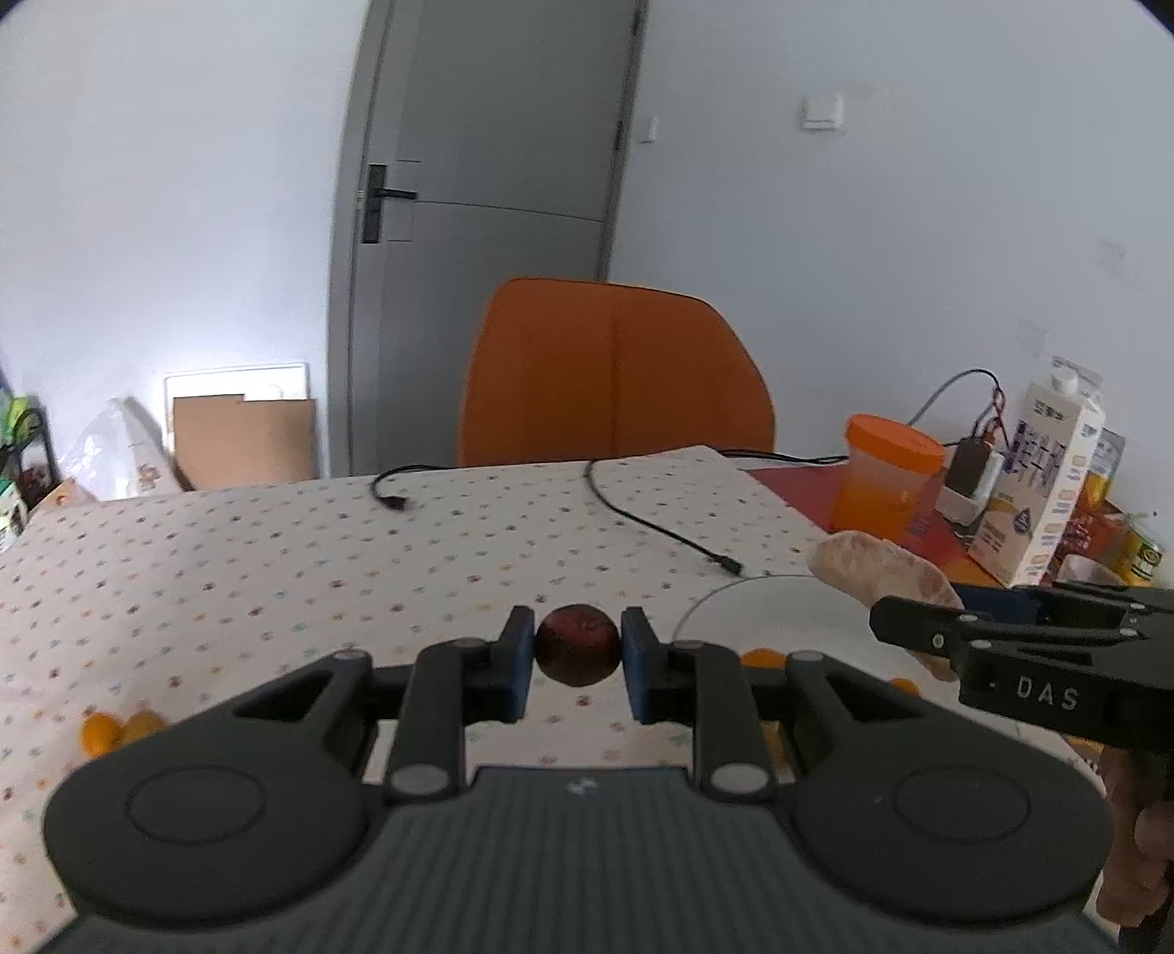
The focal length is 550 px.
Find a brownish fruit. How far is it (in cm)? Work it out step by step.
Position in the image: (577, 641)
Opposite edges: (567, 606), (586, 685)
Apparent size = sqrt((586 - 567)**2 + (685 - 606)**2) = 81 px
Real size ~ 2.0 cm
Depth = focal length * real size / apparent size = 550 * 2.0 / 81 = 13.6 cm
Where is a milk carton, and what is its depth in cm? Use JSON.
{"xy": [1033, 459], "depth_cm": 39.0}
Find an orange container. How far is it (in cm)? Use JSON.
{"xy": [894, 459], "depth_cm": 41.6}
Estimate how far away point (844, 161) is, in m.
0.850
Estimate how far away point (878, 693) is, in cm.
7.7
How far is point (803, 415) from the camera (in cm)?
107.6
